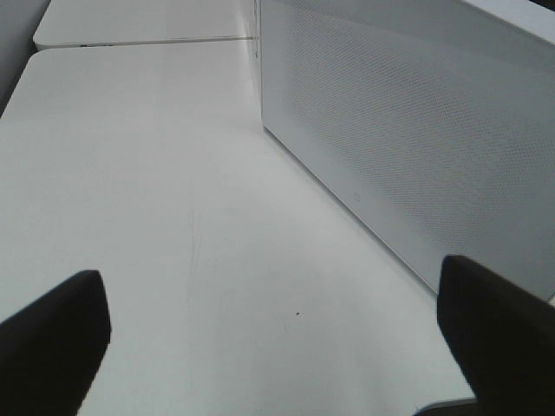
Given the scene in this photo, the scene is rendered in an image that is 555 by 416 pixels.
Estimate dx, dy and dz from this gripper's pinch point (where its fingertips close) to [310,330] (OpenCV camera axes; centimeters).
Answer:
(3.0, 9.1, 25.1)

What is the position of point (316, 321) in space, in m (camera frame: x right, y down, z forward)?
(0.036, 0.117, 0.378)

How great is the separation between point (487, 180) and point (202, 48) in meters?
0.510

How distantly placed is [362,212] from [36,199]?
13.77 inches

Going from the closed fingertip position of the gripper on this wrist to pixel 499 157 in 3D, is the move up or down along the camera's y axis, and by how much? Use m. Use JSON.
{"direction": "up", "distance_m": 0.052}

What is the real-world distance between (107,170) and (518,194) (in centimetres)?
41.4

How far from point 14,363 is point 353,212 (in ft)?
1.309

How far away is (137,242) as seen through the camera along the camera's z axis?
1.418 feet

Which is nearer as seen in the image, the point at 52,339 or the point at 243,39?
the point at 52,339

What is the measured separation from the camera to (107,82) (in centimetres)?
61.1

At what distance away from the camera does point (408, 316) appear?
38.2 cm

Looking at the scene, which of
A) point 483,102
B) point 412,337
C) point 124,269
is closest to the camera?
point 483,102

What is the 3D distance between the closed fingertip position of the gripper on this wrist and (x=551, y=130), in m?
0.199

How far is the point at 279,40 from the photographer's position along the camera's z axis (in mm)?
426

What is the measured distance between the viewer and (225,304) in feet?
1.272

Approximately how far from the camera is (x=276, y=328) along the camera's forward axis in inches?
14.72

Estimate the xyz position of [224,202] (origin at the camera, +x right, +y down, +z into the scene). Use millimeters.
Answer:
(-57, 15, 467)

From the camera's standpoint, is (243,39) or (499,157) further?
(243,39)

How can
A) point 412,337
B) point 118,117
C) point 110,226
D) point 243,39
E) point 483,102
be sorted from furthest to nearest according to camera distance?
point 243,39 → point 118,117 → point 110,226 → point 412,337 → point 483,102

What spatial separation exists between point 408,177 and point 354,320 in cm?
13.5

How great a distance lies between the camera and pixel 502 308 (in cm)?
9.2

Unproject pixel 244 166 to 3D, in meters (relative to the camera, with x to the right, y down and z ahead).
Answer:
(-0.036, -0.026, 0.502)

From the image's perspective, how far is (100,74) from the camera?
24.49 inches

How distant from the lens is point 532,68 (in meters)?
0.229

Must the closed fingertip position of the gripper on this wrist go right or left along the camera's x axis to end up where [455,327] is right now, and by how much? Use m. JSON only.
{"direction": "right", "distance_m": 0.047}

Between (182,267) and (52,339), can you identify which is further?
(182,267)

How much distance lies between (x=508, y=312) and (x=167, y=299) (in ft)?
1.126
